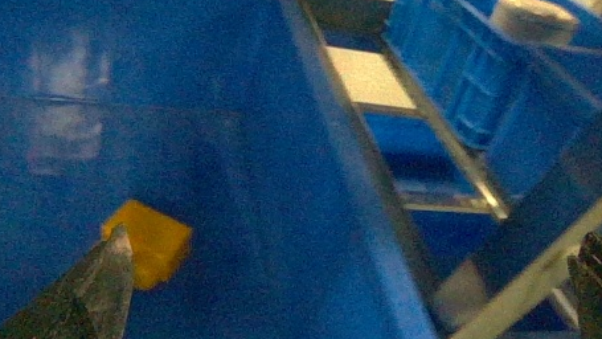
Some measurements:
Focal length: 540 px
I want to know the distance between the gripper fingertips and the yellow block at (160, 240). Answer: 36.1 centimeters.
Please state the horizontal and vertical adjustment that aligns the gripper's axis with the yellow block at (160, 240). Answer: Left: 12.2 centimeters; down: 22.2 centimeters.
